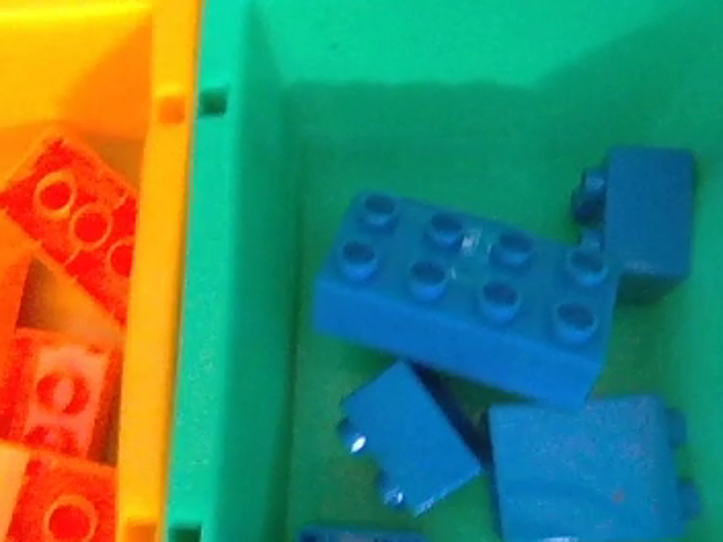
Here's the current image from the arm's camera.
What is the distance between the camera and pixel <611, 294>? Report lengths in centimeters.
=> 18.4 cm
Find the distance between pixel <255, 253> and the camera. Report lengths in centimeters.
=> 17.4 cm
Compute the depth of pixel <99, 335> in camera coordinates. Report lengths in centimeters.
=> 23.4 cm
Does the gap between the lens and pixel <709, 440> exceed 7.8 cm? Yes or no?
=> yes
